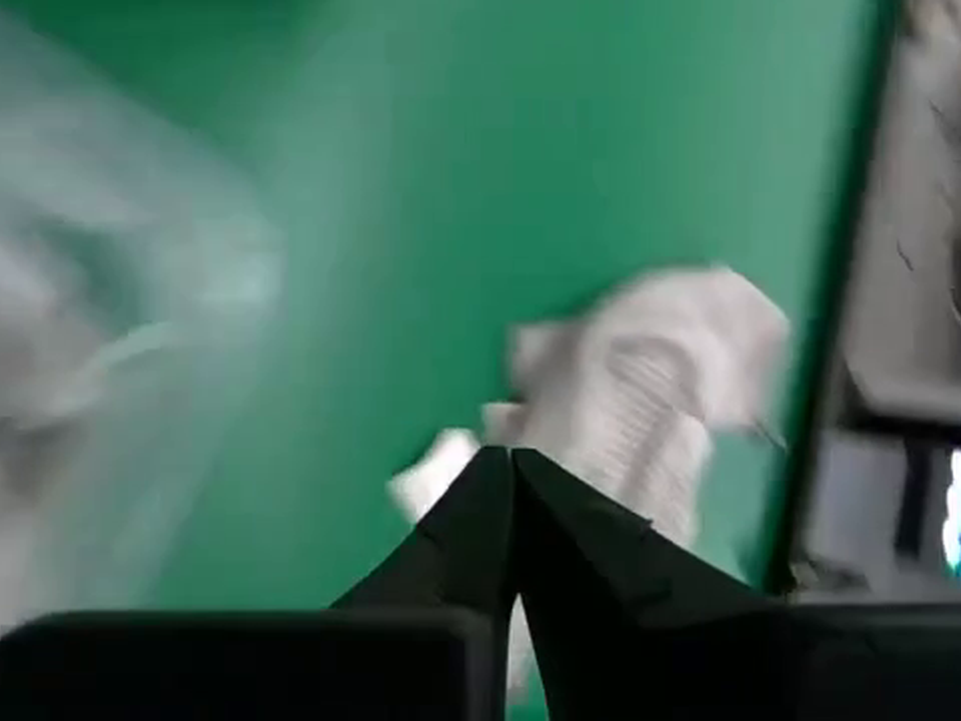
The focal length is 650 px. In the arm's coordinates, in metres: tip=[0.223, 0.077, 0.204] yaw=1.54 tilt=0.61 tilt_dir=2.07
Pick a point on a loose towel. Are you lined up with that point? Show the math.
Loose towel: pixel (649, 391)
Where the gripper would land if lowered straight down: (237, 378)
Error right in the image ≈ 0.223 m
Error up in the image ≈ -0.014 m
Image right, in the arm's axes = (cos(yaw), sin(yaw)) = (cos(1.54), sin(1.54)) = (0.031, 1.000)
Image up, in the arm's axes = (-sin(yaw), cos(yaw)) = (-1.000, 0.031)
Move = error right * image right + error up * image up = 0.223 * (0.031, 1.000) + (-0.014) * (-1.000, 0.031) = (0.021, 0.223) m
New position = tip + move = (0.223, 0.077) + (0.021, 0.223) = (0.244, 0.300) m
Length of the move = sqrt(0.021^2 + 0.223^2) = 0.224 m
Lined up (within 0.02 m)? 0.224 >= 0.02, so no
